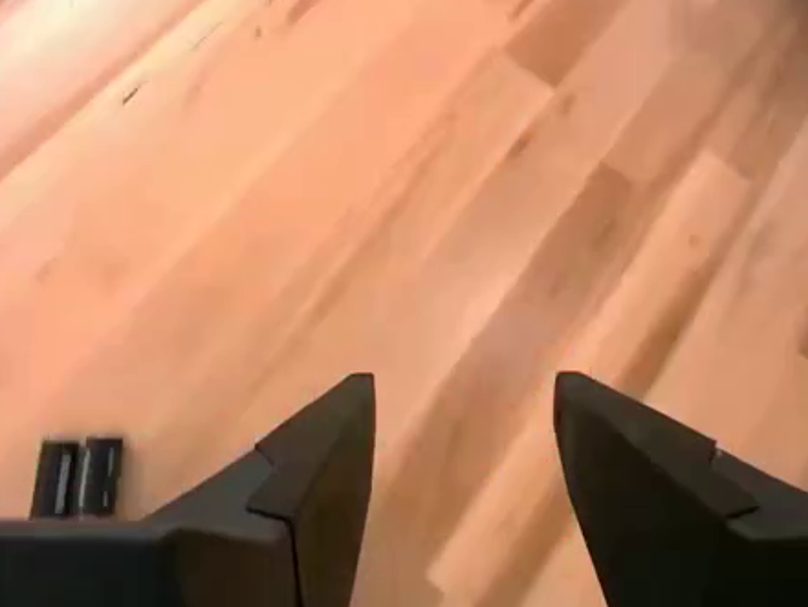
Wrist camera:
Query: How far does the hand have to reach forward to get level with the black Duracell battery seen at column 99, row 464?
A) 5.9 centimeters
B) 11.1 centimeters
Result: B
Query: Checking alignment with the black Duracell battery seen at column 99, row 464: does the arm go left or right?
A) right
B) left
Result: B
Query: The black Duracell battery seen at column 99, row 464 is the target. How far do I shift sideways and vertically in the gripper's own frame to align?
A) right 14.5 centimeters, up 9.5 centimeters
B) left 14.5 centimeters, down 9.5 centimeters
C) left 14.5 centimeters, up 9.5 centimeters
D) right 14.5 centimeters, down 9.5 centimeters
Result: B
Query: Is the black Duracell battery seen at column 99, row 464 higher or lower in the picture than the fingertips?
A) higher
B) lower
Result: B
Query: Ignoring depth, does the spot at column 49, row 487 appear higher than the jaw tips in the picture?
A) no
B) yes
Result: A
